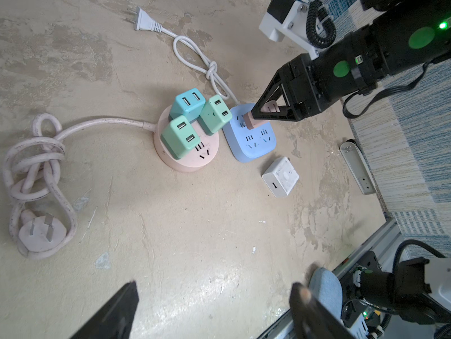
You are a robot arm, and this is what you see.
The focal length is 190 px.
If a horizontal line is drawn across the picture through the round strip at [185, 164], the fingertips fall below it.
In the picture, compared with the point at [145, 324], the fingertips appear higher.
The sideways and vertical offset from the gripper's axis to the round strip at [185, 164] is 3.8 cm left and 3.6 cm down.
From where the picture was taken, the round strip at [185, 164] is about 27.4 cm away.
